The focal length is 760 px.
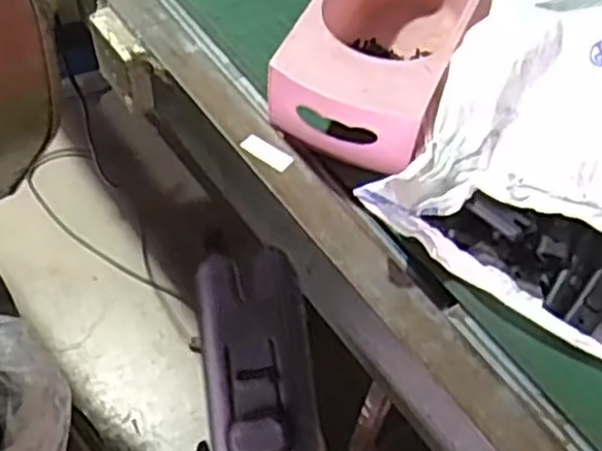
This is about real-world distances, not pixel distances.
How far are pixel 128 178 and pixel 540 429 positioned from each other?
50.20 inches

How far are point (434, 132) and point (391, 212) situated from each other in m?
0.093

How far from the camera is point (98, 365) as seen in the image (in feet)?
4.654

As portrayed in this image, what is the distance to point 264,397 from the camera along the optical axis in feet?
0.597

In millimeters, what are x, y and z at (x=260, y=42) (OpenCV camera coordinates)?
(-44, -198, 829)

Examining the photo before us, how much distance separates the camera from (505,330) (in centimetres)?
63.1

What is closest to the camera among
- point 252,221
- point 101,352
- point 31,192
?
point 252,221

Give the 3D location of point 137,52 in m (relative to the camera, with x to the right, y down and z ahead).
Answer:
(-0.170, -0.180, 0.795)

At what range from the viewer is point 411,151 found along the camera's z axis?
0.677 meters

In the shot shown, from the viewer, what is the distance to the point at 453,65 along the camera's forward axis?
0.685 m

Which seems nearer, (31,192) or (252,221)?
(252,221)

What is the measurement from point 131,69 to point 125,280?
2.676 ft

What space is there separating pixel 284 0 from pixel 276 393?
755mm

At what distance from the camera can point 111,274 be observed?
1.551 metres

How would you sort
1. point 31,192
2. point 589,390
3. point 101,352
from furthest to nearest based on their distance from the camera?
point 31,192
point 101,352
point 589,390

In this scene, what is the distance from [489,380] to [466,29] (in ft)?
1.122

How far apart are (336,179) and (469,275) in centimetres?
16.2

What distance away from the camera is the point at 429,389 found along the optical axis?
2.011 ft

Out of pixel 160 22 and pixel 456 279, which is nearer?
pixel 456 279

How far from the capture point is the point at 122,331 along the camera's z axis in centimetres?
146.7

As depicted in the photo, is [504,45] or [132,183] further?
[132,183]

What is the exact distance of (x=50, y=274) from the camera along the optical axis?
1541 mm

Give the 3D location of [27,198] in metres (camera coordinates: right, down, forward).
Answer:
(-0.589, -0.058, 1.644)
